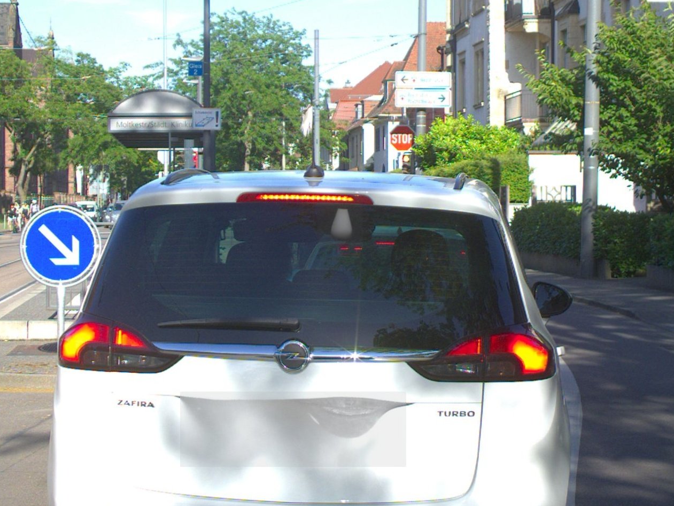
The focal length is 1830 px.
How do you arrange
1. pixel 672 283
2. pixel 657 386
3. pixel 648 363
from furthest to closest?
pixel 672 283
pixel 648 363
pixel 657 386

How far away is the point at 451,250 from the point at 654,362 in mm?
12729

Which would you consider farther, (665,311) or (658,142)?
(658,142)

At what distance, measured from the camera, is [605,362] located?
18124 millimetres

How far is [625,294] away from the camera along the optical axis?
29457mm

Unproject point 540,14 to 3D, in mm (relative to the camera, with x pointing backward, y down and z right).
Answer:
(-63664, -8202, 7065)

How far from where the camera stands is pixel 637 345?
2017cm

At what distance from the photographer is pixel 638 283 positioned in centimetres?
3224

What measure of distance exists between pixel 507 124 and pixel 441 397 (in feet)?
178

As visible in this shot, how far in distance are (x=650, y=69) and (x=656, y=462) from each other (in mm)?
19849

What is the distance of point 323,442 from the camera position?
19.5ft

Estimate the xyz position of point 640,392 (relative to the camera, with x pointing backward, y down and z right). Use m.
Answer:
(-15.35, 1.16, 2.53)

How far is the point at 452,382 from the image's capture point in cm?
580

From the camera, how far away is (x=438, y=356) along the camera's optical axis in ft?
19.0

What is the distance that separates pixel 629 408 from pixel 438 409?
8581 mm

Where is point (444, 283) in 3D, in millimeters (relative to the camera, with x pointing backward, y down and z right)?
(-5886, 97, 343)

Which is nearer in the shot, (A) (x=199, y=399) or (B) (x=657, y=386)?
(A) (x=199, y=399)

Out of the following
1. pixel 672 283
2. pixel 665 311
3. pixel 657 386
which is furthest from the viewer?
pixel 672 283

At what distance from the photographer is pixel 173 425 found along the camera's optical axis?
5.85 m

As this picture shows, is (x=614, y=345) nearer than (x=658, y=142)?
Yes

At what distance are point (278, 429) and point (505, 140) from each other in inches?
2037

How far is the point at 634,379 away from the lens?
16422 millimetres

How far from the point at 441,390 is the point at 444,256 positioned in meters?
0.44
